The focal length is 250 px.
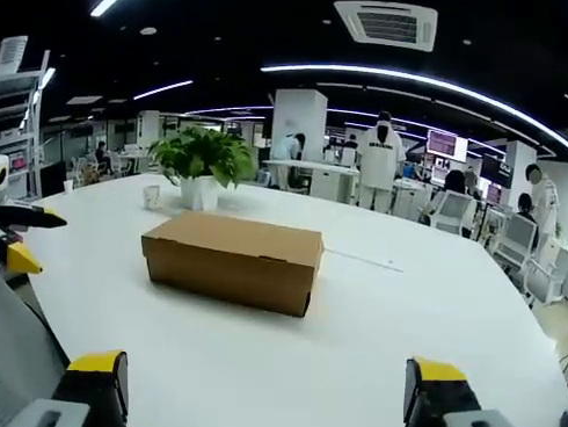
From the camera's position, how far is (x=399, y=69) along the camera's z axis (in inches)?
132.37

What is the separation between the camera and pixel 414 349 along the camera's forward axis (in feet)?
0.940

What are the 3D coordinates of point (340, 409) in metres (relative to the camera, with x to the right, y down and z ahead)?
(0.066, 0.206, 0.196)

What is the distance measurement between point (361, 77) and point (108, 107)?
21.213 feet

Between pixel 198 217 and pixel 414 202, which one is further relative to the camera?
pixel 414 202

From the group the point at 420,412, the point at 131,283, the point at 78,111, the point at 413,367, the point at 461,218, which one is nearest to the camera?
the point at 420,412

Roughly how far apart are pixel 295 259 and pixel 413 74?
450.9cm

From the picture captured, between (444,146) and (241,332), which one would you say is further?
(444,146)

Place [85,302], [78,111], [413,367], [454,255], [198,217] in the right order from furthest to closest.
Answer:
[78,111]
[454,255]
[198,217]
[85,302]
[413,367]

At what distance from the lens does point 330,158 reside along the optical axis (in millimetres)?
5736

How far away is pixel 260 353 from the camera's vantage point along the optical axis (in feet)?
0.893

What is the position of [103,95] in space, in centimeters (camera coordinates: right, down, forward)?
(-434.0, -314.4, 434.5)

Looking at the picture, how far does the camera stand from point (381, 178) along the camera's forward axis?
276.9 cm

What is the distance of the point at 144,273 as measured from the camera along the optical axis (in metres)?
0.414

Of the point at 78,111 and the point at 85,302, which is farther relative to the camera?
the point at 78,111

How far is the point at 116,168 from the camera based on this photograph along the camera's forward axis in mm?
5235

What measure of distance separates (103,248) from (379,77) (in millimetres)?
5472

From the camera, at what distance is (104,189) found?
1.161m

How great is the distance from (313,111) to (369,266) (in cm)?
573.5

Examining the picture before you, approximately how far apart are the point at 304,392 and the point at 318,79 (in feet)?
19.670

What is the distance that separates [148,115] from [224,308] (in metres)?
6.843

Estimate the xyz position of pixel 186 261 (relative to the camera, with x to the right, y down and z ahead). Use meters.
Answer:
(-0.157, 0.076, 0.366)

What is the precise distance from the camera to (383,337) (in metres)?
0.315
